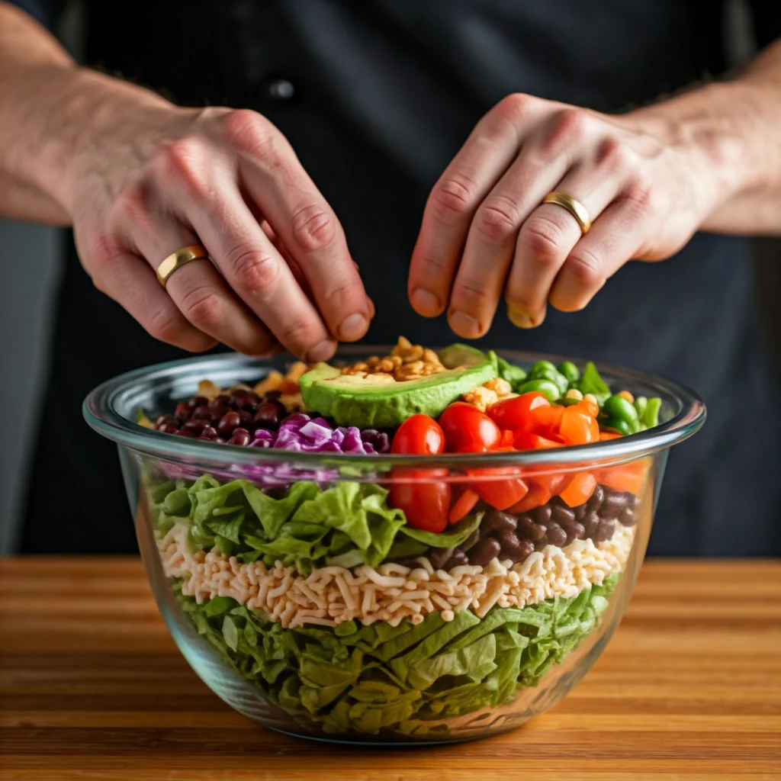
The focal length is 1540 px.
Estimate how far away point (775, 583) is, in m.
0.80
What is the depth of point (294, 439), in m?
0.57
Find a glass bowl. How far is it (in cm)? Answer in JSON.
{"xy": [384, 585], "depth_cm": 54.9}
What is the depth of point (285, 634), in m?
0.57
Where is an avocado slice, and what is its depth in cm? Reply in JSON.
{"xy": [392, 393], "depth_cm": 59.6}
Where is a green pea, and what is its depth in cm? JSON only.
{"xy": [541, 388], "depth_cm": 63.0}
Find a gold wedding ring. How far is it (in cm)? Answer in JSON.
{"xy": [180, 261], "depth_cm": 61.8}
